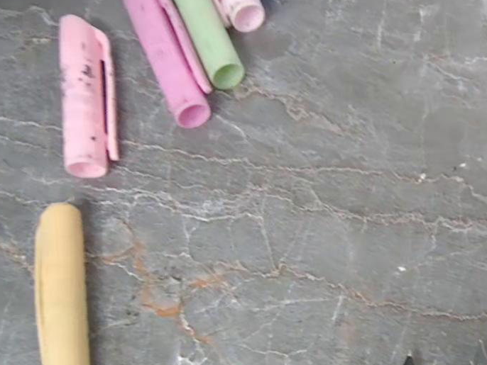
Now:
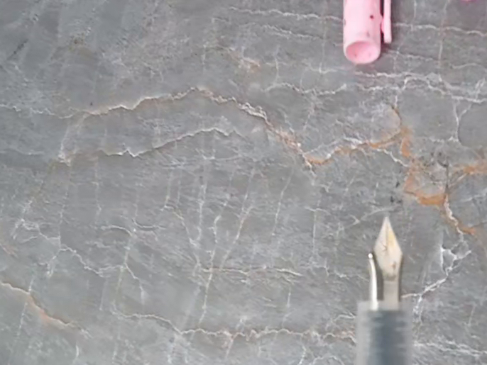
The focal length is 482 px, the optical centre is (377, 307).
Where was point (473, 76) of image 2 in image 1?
[200, 197]
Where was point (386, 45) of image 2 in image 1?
[113, 162]
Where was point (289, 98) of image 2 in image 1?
[9, 208]
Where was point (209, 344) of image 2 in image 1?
out of view
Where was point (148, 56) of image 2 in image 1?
out of view
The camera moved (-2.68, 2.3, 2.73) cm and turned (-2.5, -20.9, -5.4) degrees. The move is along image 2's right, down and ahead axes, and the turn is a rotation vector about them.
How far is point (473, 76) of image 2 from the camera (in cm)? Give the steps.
Match in image 1: (200, 197)
Lens distortion: small, but non-square pixels can throw off triangulation
Estimated depth ≈ 16.4 cm
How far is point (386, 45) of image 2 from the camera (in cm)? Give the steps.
Match in image 1: (113, 162)
Lens distortion: small, but non-square pixels can throw off triangulation
Estimated depth ≈ 17.7 cm
